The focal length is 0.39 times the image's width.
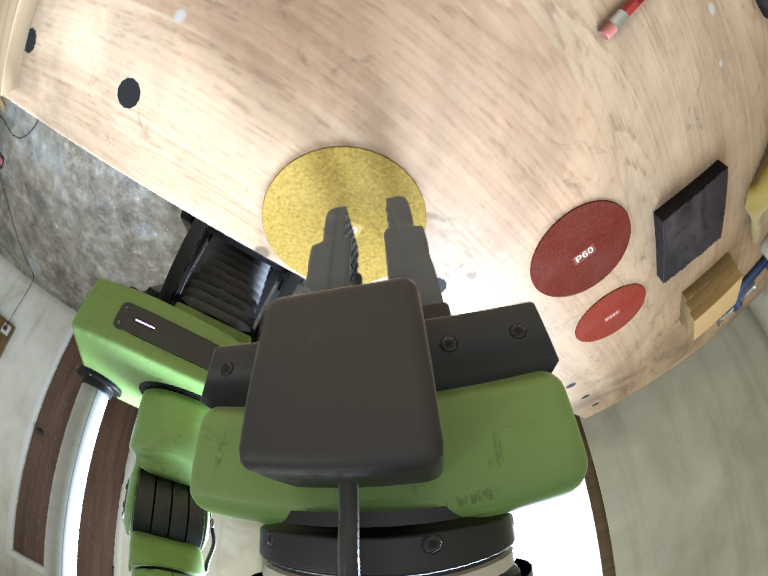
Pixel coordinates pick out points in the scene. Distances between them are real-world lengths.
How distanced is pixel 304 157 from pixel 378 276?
0.10m

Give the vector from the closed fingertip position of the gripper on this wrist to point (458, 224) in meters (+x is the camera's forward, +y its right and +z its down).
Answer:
(0.024, 0.053, -0.006)

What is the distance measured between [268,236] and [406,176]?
0.300 feet

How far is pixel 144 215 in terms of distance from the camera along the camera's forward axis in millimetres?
1046

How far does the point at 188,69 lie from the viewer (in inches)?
3.82

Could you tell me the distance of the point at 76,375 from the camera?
4.242 ft

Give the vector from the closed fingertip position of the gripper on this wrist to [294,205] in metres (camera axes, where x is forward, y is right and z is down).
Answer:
(0.006, -0.044, -0.013)

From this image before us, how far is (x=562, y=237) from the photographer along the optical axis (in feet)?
0.61

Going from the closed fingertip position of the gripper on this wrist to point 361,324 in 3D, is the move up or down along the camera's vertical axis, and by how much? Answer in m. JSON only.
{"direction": "down", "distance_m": 0.040}

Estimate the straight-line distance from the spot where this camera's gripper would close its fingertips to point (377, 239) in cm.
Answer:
2.8

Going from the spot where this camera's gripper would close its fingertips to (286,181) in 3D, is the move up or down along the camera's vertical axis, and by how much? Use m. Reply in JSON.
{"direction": "up", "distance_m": 0.024}

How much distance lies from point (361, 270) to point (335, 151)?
0.08 meters

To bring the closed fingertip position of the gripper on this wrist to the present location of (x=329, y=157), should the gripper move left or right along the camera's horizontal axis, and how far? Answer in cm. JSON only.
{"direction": "left", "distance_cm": 2.1}

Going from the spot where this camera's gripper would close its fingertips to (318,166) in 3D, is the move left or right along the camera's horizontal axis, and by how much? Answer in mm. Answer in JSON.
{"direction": "left", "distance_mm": 28}

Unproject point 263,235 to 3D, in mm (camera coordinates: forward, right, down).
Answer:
(176, -76, -33)

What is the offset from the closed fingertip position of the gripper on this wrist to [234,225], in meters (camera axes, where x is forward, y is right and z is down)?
(0.014, -0.087, -0.005)

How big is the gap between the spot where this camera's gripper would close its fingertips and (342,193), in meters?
0.03

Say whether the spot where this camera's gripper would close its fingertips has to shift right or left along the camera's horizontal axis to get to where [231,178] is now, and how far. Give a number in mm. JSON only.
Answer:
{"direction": "left", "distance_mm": 79}

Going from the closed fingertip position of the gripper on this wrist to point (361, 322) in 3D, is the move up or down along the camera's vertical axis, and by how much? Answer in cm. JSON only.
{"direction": "down", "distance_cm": 4.0}

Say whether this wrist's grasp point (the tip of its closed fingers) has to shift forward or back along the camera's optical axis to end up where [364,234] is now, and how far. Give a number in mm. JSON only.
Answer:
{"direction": "forward", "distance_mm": 24}
